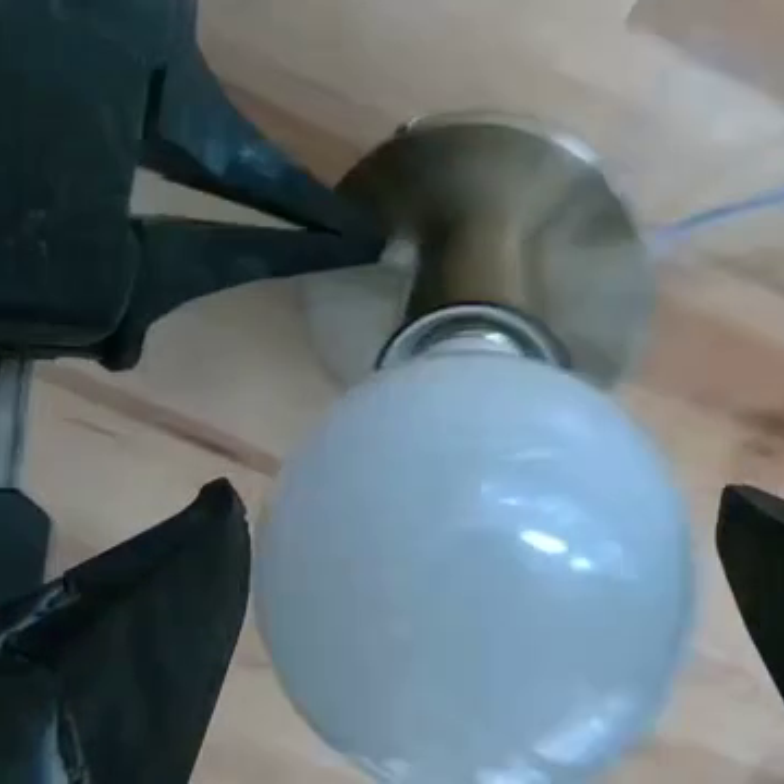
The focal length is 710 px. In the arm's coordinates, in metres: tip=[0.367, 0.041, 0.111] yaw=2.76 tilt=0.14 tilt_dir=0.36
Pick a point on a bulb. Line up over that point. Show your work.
Bulb: pixel (478, 569)
Going straight down, the gripper lands at: (489, 517)
Offset right in the picture ≈ -0.002 m
Offset up in the picture ≈ 0.008 m (measured in the arm's xy plane; from this camera angle, the point appears below the landing spot)
Picture right, in the arm's axes = (cos(yaw), sin(yaw)) = (cos(2.76), sin(2.76)) = (-0.928, 0.372)
Picture up, in the arm's axes = (-sin(yaw), cos(yaw)) = (-0.372, -0.928)
Move = offset right * picture right + offset up * picture up = -0.002 * (-0.928, 0.372) + 0.008 * (-0.372, -0.928) = (-0.001, -0.008) m
Target = tip + move = (0.367, 0.041) + (-0.001, -0.008) = (0.366, 0.033) m
Distance to move = sqrt((-0.001)^2 + (-0.008)^2) = 0.008 m
Lined up already (within 0.02 m)? 0.008 < 0.02, so yes
